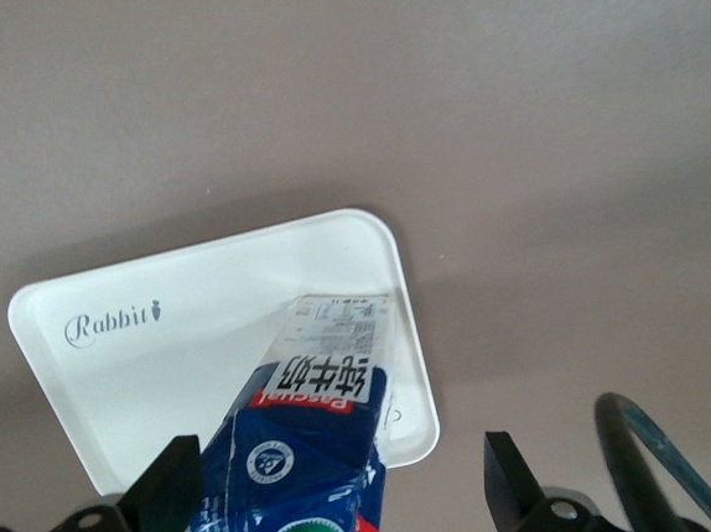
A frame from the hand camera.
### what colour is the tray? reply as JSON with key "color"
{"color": "white"}

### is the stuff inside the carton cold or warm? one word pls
Unknown

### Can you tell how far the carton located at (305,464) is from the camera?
Estimated at 14.9 cm.

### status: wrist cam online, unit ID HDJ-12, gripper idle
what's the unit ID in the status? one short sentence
The unit ID is HDJ-12.

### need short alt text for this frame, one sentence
A printed carton resting on a tray with the word Rabbit on it, seen between gripper fingers.

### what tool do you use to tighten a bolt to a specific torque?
A torque wrench

